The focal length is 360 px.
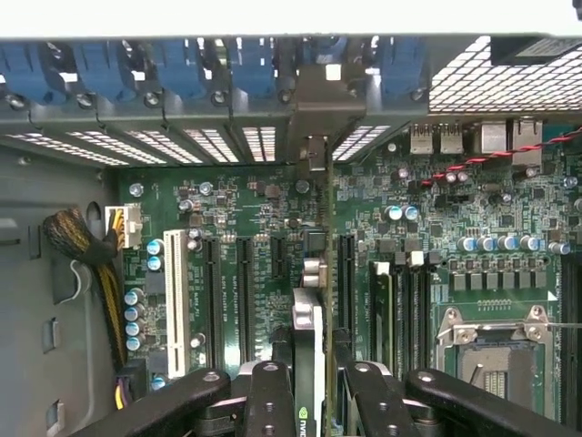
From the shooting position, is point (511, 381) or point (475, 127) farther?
point (511, 381)

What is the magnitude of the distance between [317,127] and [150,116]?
0.176ft

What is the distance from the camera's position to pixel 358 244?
0.22 metres

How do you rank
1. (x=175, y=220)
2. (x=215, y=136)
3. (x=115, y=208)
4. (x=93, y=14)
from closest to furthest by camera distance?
(x=93, y=14)
(x=215, y=136)
(x=115, y=208)
(x=175, y=220)

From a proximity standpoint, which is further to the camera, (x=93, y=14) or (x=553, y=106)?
(x=553, y=106)

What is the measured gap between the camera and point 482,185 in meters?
0.22

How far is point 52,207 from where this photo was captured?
0.529 ft

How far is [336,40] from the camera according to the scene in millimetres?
98

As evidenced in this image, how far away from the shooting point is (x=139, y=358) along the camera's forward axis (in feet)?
0.71

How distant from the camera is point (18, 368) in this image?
0.14 m

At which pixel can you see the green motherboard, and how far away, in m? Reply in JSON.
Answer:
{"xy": [454, 228], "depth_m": 0.223}

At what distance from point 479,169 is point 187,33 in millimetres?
207

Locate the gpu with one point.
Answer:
(307, 319)

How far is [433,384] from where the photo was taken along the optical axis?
9.7 centimetres

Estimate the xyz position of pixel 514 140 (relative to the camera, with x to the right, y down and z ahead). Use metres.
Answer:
(0.122, -0.045, 0.194)

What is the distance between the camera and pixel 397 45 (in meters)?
0.09

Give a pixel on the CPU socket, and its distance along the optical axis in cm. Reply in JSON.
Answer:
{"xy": [495, 346], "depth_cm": 22.3}

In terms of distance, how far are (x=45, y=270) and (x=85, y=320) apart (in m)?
0.04

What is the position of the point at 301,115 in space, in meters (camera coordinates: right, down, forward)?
(0.004, -0.033, 0.111)

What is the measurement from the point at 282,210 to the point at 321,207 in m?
0.02
